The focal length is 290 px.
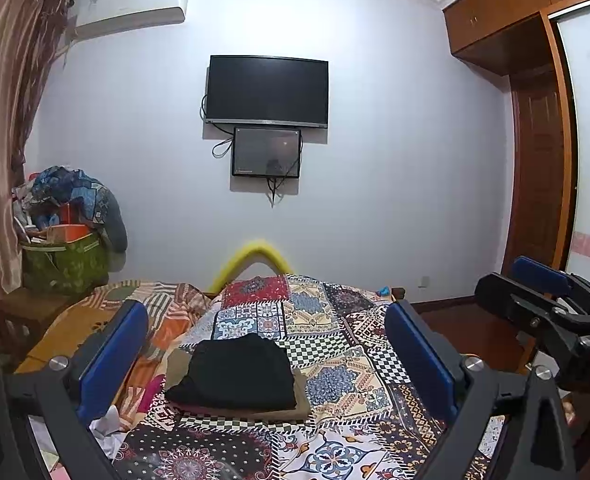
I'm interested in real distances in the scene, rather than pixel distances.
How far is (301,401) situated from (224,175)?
4.591ft

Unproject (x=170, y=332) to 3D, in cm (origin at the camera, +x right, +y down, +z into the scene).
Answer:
(-45.7, 35.3, 95.7)

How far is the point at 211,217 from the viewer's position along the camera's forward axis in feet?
5.54

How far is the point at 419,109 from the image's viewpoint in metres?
1.72

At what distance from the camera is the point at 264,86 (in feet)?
4.89

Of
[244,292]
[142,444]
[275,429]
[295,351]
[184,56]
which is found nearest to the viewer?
[142,444]

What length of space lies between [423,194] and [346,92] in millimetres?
868

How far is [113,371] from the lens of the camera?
0.08m

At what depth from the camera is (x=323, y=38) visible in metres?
1.52

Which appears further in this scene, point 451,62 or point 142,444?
point 451,62

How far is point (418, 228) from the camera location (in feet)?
6.29

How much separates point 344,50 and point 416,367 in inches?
77.11

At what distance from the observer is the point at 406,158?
178.3cm

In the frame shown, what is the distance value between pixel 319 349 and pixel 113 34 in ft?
7.20

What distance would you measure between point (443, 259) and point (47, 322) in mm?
2442

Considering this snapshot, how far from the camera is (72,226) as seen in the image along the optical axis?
1240 millimetres

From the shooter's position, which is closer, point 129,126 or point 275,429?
point 275,429

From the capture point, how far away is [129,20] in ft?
4.04

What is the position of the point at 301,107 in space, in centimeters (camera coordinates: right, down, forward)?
(5.3, -77.3, 155.3)

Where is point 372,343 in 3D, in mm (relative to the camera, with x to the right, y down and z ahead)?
(216, 284, 732)

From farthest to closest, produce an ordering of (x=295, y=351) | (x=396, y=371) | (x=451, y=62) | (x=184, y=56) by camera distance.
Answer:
(x=451, y=62), (x=184, y=56), (x=295, y=351), (x=396, y=371)

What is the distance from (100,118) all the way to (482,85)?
9.522 ft

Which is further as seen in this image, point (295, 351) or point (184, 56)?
point (184, 56)
